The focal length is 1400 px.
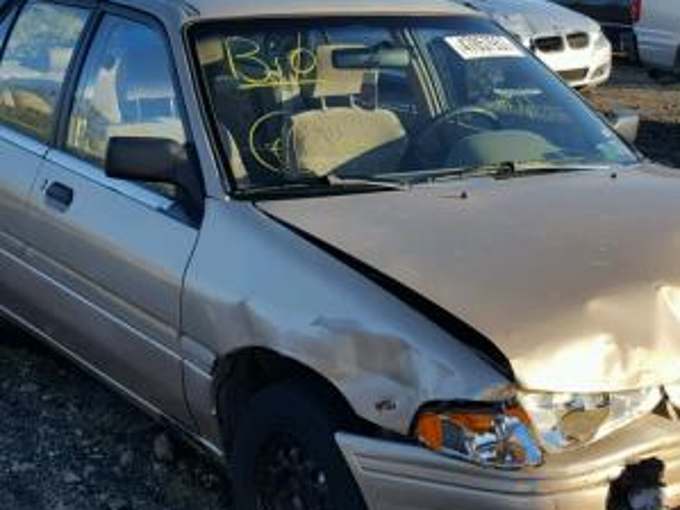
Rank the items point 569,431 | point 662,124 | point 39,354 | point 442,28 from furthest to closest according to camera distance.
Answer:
point 662,124
point 39,354
point 442,28
point 569,431

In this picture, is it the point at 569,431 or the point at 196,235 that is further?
the point at 196,235

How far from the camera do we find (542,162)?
4.62 m

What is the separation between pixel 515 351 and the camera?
3.24 m

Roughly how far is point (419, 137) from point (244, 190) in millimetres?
740

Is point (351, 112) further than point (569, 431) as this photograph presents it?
Yes

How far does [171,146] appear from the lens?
14.0 feet

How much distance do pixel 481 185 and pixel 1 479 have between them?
1.93m

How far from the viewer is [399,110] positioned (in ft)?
15.5

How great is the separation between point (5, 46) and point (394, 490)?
3061mm

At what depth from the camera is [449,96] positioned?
484 cm

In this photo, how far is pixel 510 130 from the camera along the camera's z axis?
4743 mm

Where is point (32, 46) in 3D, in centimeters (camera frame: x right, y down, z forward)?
(-118, -80, 541)

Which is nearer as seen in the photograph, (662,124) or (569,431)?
(569,431)

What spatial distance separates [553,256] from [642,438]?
1.96ft

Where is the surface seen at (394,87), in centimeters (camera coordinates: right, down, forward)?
(19, -57, 478)

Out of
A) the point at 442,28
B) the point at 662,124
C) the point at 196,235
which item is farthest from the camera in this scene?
the point at 662,124

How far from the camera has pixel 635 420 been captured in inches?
130

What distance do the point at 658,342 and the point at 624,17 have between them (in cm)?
1382

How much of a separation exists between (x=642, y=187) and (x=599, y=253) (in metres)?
0.76

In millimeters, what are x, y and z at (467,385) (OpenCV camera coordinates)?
(296, 303, 3240)

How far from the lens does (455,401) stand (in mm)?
3251

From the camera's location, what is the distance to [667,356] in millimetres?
3358
